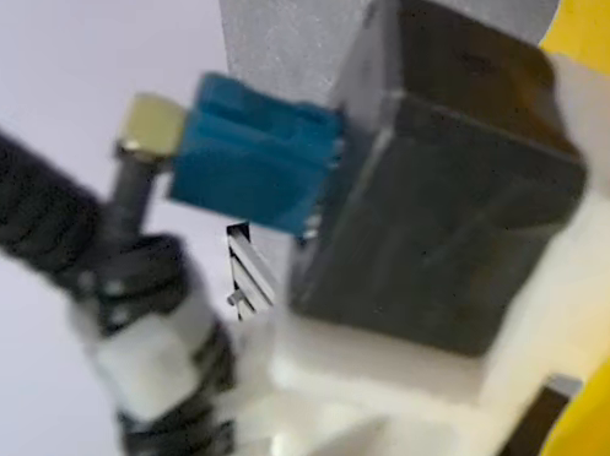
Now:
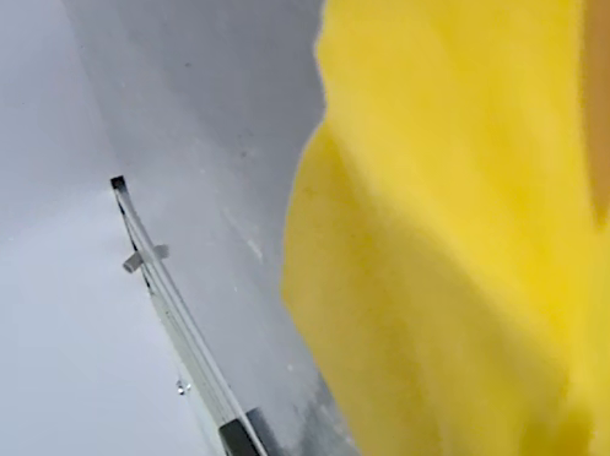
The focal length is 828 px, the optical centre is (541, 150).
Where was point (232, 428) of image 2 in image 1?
hidden
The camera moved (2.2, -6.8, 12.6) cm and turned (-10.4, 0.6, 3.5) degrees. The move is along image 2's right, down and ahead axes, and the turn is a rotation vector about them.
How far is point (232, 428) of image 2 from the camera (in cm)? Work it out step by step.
Match in image 1: hidden, so can't triangulate
Estimated depth ~ 39.5 cm
